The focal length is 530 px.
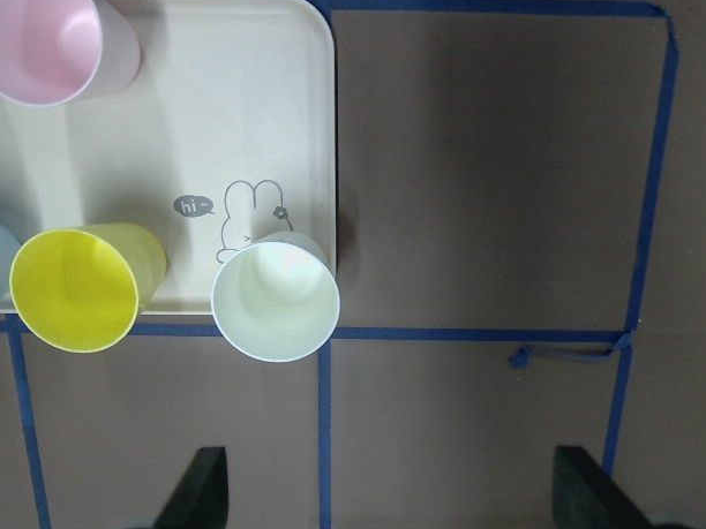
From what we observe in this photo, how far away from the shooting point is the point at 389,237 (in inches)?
15.67

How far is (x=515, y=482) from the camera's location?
0.454 meters

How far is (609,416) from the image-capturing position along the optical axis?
43.9cm

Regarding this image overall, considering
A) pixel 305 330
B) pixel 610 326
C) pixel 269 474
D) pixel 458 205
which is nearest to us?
pixel 305 330

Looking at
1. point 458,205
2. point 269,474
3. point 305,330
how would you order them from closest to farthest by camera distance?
1. point 305,330
2. point 458,205
3. point 269,474

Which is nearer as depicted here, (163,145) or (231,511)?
(163,145)

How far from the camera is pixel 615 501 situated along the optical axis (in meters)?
0.116

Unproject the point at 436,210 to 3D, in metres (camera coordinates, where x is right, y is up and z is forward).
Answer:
(0.061, 0.040, 0.392)

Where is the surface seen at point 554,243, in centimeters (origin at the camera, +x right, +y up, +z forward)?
(15.0, 1.6, 40.0)

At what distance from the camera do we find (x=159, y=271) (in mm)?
373

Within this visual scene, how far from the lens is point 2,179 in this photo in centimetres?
37.9

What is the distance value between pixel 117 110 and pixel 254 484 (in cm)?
31.4

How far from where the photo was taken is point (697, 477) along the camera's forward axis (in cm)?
45.5

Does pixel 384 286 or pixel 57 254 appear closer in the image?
pixel 57 254

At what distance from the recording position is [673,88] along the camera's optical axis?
371 mm

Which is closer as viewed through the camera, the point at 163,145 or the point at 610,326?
the point at 163,145

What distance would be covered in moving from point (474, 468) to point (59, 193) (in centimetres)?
39.0

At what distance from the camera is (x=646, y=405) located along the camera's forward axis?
437 mm

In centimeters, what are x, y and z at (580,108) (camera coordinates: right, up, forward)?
(15.9, 10.9, 37.4)

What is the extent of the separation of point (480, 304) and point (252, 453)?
0.732ft

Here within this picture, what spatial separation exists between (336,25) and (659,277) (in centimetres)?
30.2

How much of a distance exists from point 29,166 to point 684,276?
0.489 metres

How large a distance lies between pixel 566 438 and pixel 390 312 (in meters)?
0.186
